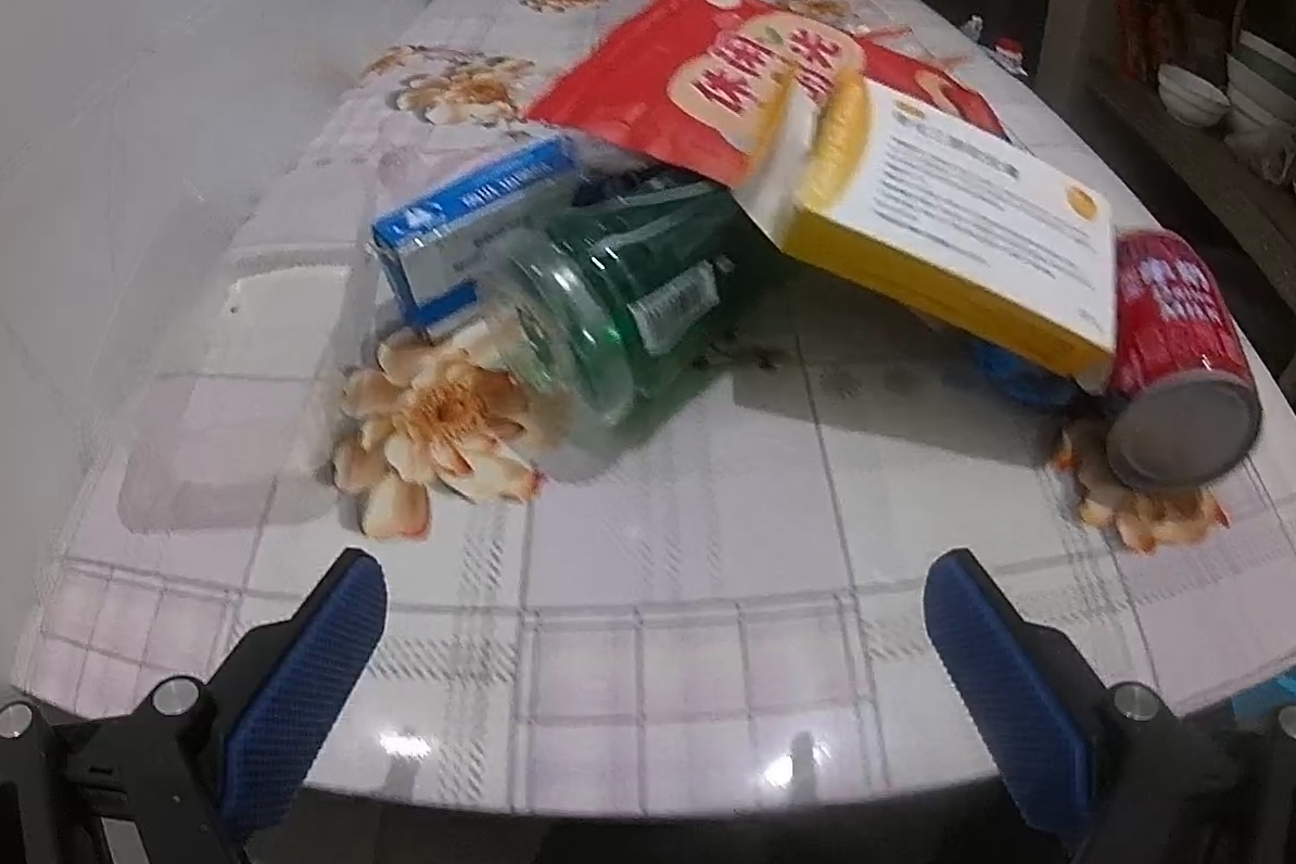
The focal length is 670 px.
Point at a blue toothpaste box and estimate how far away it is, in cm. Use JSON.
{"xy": [432, 245], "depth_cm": 24.4}
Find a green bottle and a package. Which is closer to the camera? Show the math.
Green bottle: pixel (607, 300), depth ≈ 19.0 cm
Package: pixel (680, 84), depth ≈ 24.3 cm
Compare the depths: 19.0 < 24.3
Closer to the camera: green bottle
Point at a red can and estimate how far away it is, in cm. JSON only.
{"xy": [1186, 427], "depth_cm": 17.3}
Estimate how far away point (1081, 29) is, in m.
0.812
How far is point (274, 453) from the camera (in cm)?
22.6
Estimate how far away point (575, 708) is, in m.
0.165
